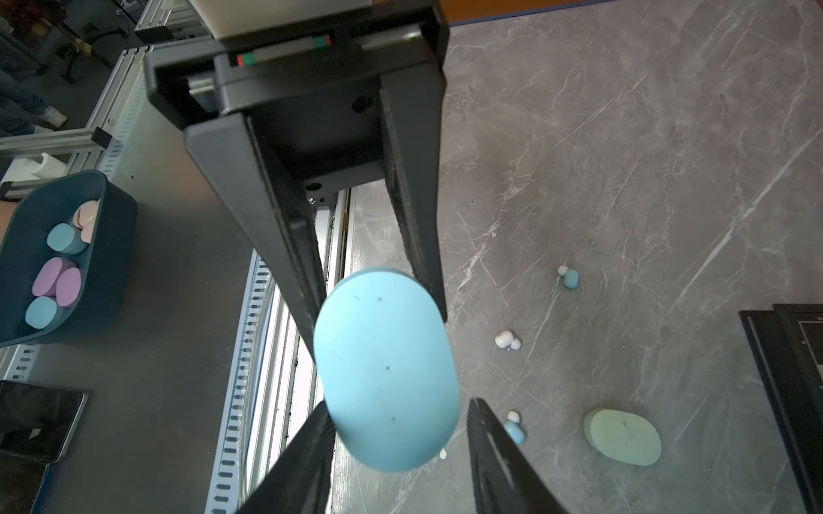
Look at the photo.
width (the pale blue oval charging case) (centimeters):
3.8
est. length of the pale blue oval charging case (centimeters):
5.7
